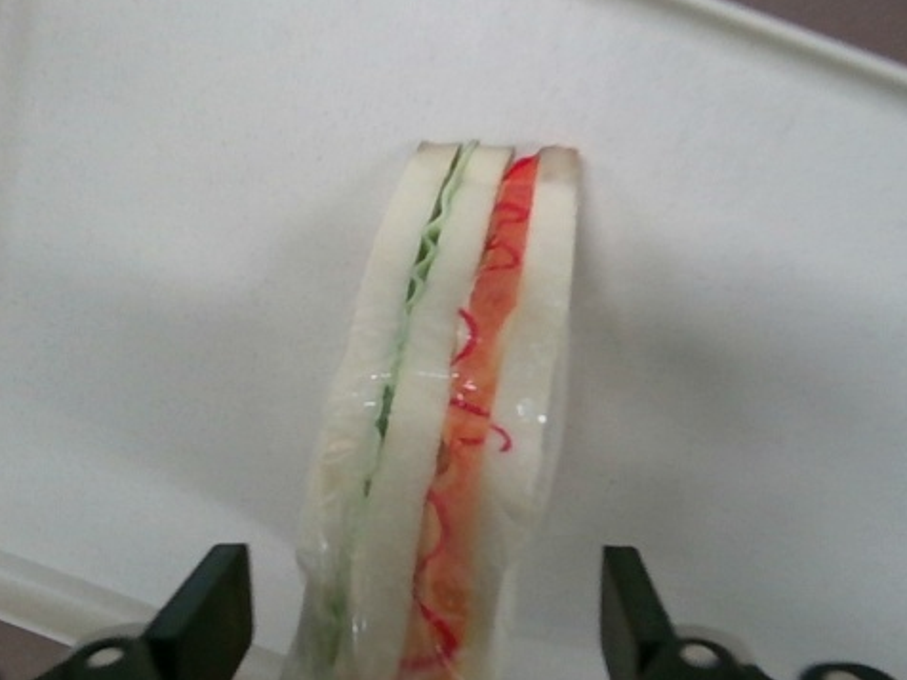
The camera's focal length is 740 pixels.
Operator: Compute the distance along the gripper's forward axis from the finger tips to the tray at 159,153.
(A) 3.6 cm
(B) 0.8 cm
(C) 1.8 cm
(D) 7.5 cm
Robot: (D)
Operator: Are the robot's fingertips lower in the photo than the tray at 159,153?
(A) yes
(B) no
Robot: (A)
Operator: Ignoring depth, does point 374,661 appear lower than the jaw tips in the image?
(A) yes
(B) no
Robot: (A)
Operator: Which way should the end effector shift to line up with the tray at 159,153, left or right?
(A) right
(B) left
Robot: (B)
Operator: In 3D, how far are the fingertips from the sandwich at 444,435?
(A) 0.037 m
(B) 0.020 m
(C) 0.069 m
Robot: (A)
